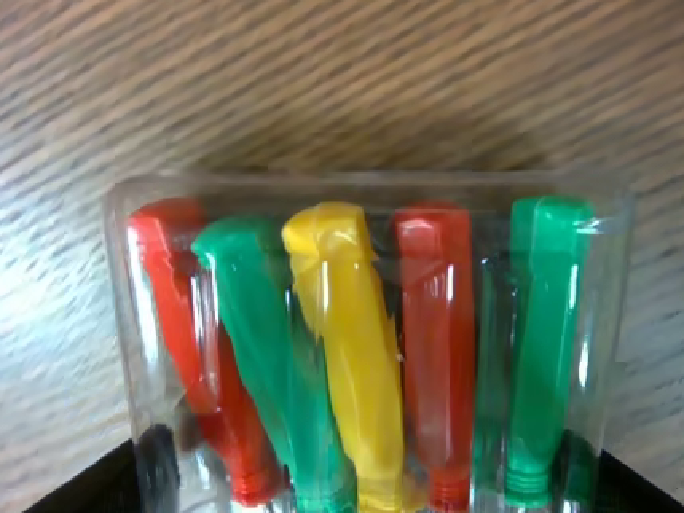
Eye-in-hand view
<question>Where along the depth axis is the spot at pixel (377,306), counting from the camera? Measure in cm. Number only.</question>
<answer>7.2</answer>
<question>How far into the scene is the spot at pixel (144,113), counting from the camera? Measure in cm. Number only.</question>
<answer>8.6</answer>
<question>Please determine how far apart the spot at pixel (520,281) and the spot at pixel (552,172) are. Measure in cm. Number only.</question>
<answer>2.3</answer>
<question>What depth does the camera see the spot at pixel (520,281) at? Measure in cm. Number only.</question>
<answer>7.1</answer>
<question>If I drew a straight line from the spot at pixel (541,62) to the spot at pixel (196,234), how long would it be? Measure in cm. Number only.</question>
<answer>5.8</answer>
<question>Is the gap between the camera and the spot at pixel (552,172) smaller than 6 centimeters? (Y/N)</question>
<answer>N.</answer>
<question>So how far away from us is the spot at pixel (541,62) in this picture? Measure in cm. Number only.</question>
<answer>8.0</answer>
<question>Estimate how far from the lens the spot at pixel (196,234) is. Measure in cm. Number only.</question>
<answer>7.2</answer>
